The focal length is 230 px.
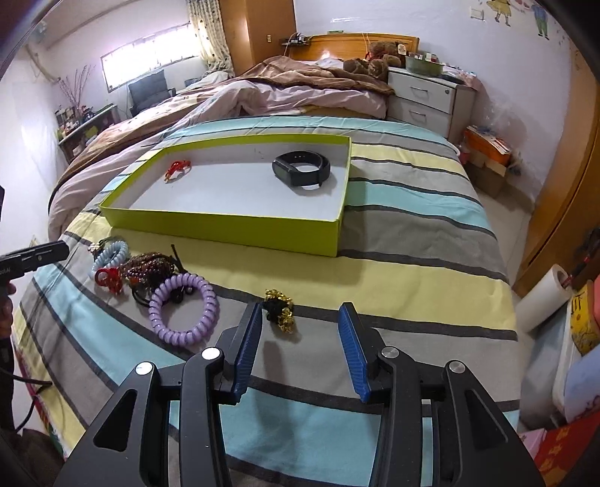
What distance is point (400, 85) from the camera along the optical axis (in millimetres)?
889

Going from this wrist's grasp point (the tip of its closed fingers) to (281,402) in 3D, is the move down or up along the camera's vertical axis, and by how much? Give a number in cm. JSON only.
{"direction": "down", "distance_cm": 4.4}

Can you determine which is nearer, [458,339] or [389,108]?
[458,339]

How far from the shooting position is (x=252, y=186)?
235 mm

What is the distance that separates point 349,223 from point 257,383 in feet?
0.454

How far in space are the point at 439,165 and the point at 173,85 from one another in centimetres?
306.4

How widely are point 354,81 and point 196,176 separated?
1122mm

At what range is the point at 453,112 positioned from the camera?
782 millimetres

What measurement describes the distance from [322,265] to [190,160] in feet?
0.871

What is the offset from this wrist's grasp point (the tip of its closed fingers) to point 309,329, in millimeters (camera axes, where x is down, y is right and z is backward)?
(10, 5, -3)

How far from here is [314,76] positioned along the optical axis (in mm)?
1069

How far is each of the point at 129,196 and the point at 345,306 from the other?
305 mm

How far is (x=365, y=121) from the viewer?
0.342 metres

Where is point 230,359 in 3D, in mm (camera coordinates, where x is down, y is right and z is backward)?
(39, -24, -74)

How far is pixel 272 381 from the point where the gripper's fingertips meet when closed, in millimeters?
42

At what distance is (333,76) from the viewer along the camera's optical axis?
1067 mm

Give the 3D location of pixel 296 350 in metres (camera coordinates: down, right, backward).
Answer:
(0.057, -0.001, -0.124)

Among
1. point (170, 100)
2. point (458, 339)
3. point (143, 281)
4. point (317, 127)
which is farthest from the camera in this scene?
point (170, 100)

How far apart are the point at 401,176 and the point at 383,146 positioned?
3.19 inches

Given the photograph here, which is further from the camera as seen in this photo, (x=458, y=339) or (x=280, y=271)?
(x=280, y=271)

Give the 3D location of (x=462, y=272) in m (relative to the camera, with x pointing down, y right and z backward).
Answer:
(0.016, 0.125, -0.142)

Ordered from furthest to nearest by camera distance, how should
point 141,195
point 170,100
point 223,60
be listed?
1. point 223,60
2. point 170,100
3. point 141,195

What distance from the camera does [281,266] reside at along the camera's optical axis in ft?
0.541

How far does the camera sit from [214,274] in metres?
0.165

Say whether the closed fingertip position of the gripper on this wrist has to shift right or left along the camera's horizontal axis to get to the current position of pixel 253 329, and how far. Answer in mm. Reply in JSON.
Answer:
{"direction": "left", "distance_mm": 21}

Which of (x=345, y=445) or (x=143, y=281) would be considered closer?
(x=345, y=445)

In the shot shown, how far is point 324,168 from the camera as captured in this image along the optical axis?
215 millimetres
